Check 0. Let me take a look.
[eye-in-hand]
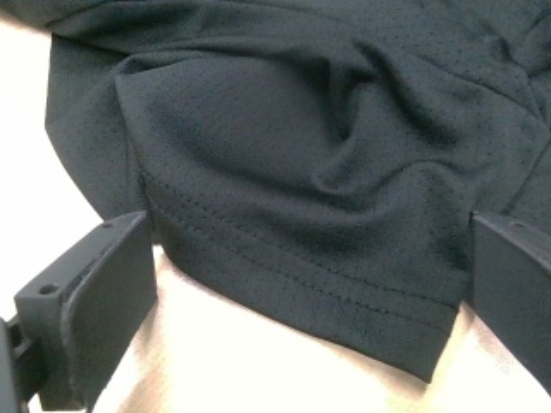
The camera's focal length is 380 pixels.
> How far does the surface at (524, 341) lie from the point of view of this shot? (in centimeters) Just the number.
7.2
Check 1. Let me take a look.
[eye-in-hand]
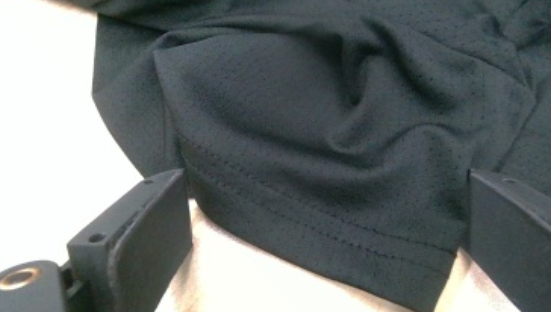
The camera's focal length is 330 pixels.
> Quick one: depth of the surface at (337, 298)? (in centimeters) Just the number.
8.1
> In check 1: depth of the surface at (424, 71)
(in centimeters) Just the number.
9.0
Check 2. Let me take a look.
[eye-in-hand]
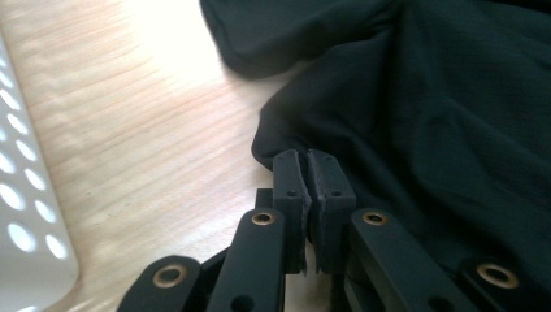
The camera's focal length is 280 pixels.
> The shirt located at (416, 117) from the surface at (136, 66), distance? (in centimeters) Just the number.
13.5
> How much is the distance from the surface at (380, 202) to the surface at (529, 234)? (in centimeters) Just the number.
4.3
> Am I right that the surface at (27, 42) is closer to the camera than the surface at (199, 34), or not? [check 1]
no
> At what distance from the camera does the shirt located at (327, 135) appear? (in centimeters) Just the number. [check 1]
9.2
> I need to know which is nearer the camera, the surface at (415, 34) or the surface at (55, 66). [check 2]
surface at (415, 34)
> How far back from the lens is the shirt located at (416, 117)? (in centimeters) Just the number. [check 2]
10.5
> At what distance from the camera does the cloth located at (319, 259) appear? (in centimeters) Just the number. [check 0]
8.6
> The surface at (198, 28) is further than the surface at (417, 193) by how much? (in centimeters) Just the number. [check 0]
3.3
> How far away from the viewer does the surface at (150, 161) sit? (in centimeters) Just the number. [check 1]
9.7
